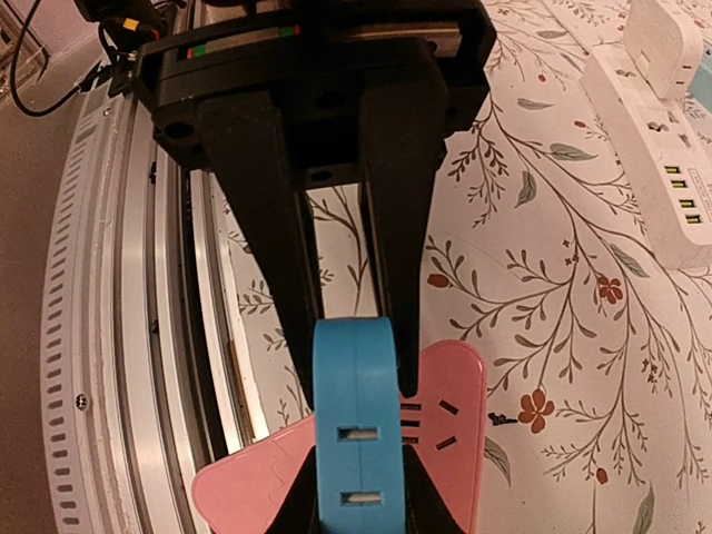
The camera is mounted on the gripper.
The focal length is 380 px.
the white adapter at column 653, row 39 L/R of the gripper	right
the white power strip at column 661, row 152 L/R of the gripper	right
the white adapter at column 653, row 39 offset from the jaw tips along pointing direction	5.3 inches
